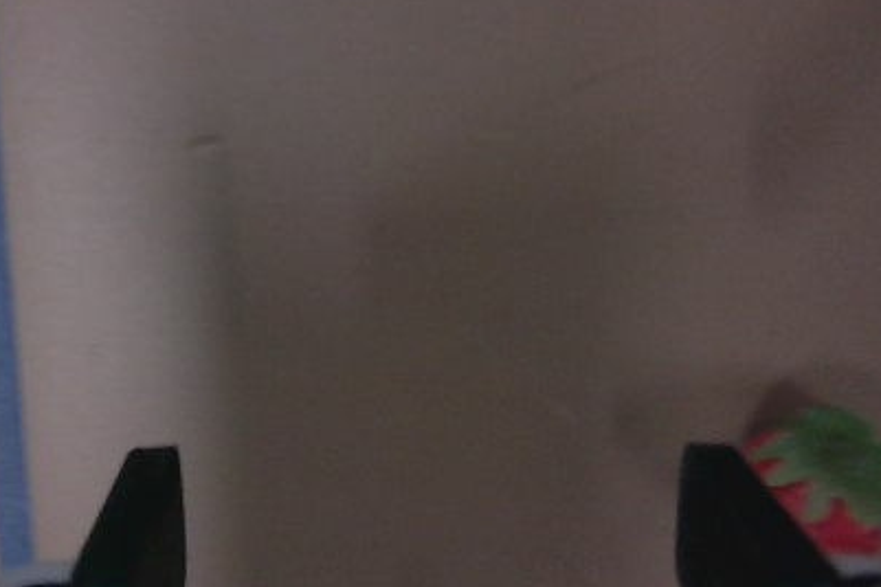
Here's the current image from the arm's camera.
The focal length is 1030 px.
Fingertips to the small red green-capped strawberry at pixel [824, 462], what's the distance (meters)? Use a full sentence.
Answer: Distance from the claw tips to the small red green-capped strawberry at pixel [824, 462] is estimated at 0.091 m.
